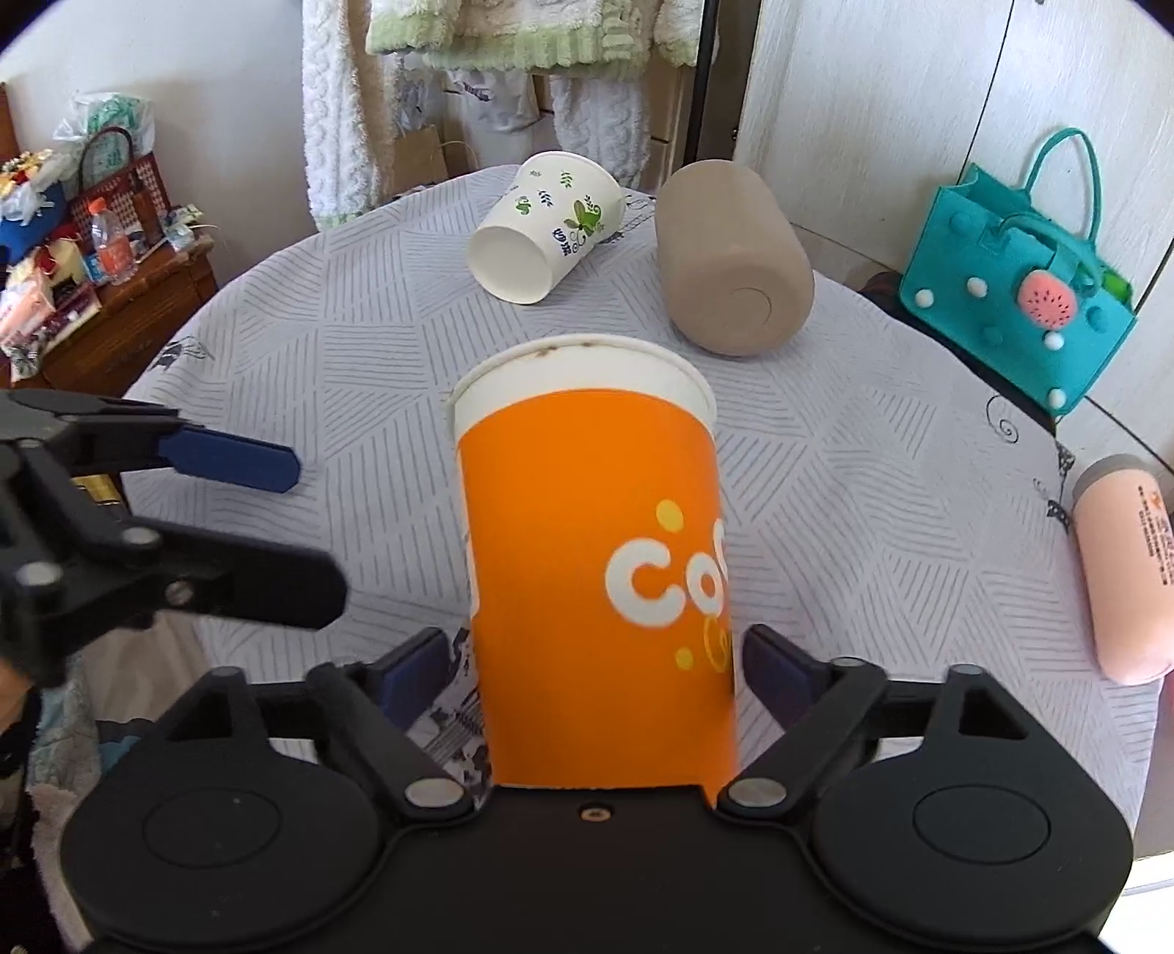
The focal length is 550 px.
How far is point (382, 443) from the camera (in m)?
0.22
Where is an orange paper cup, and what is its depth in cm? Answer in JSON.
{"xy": [595, 557], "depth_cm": 11.5}
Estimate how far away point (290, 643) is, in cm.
16.9
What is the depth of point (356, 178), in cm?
70.5
